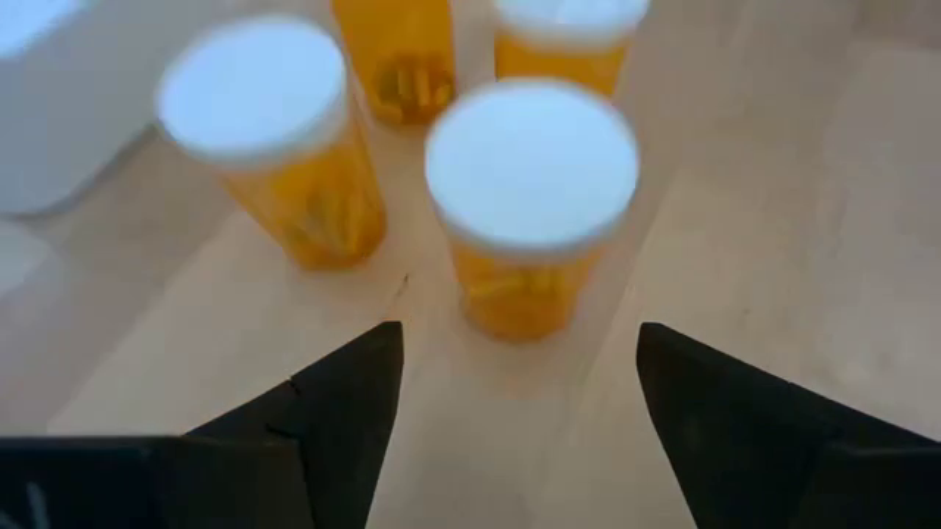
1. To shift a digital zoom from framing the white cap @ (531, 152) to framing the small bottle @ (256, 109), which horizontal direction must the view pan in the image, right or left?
left
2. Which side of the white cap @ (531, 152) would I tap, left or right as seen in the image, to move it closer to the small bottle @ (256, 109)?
right
